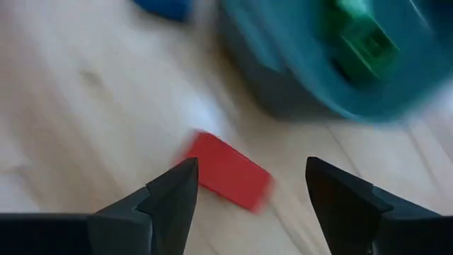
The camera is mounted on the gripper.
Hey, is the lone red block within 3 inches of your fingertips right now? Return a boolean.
true
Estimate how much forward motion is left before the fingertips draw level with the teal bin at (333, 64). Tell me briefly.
I'd say 3.3 inches.
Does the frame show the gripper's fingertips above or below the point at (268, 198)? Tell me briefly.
The gripper's fingertips appear above the point at (268, 198) in the frame.
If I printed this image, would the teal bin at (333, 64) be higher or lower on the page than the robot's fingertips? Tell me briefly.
The teal bin at (333, 64) is higher in the image.
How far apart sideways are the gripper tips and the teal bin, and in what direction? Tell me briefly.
Maybe 2.7 inches to the right.
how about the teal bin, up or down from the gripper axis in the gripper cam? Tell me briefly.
Up, in the image.
